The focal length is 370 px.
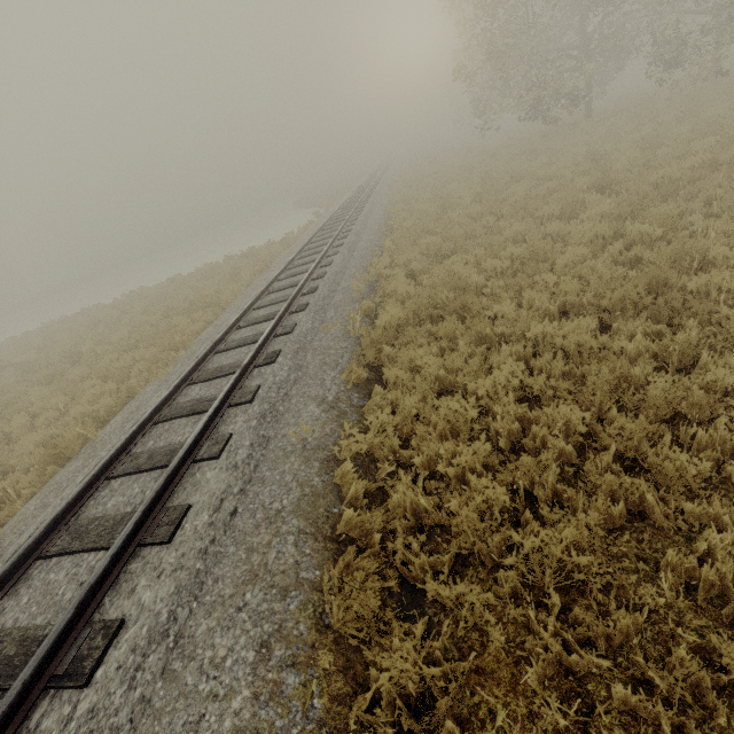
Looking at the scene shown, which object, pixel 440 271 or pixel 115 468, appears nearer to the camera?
pixel 115 468

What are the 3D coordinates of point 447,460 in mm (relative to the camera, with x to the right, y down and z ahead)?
(945, 1092, 4289)

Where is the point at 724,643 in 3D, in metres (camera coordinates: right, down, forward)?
(2.24, 1.73, 2.30)

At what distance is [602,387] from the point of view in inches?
159

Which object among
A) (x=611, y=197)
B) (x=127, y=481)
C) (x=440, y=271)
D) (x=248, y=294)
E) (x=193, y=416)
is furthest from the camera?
(x=248, y=294)

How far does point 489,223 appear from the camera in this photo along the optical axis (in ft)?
38.2

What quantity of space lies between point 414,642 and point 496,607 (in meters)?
0.82

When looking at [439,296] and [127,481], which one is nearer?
[127,481]

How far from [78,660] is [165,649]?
0.74 metres

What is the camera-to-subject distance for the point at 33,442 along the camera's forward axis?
8.06 m

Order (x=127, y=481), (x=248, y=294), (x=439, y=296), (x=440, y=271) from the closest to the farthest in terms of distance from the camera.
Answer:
1. (x=127, y=481)
2. (x=439, y=296)
3. (x=440, y=271)
4. (x=248, y=294)

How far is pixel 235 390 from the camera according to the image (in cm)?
641

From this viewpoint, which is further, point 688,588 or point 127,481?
point 127,481

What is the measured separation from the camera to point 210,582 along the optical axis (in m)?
3.59

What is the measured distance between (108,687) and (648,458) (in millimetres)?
4917

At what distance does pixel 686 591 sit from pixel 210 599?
13.0 feet

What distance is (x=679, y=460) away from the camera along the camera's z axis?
3.35 m

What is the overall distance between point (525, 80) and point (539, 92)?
16.9 feet

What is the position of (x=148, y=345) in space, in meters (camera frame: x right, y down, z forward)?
(-7.50, -0.73, 12.59)

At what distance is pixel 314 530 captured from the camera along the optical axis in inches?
151

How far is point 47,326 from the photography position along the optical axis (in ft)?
76.8
